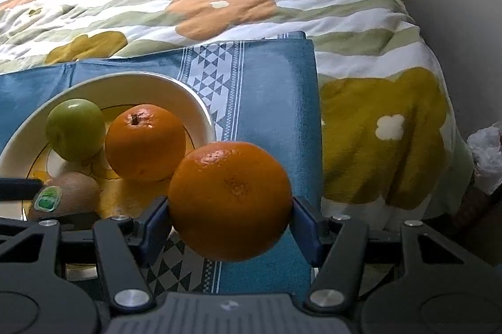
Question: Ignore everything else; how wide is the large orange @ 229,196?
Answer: about 48 millimeters

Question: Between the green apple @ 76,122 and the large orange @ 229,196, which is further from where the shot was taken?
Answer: the green apple

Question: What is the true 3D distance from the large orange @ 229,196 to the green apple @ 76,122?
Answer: about 177 millimeters

